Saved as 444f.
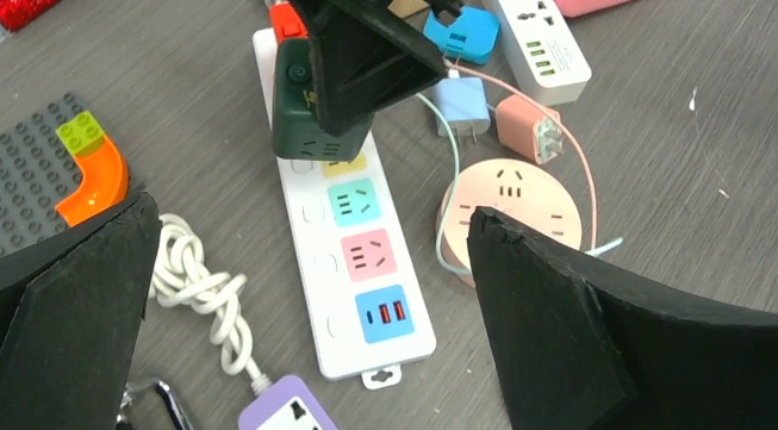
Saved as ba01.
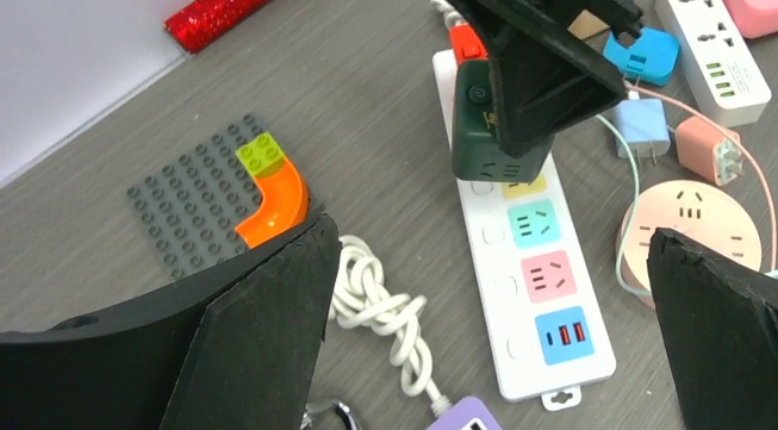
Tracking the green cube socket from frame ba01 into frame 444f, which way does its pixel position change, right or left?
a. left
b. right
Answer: a.
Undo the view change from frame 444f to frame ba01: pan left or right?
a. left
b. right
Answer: b.
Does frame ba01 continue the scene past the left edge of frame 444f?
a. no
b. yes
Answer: b.
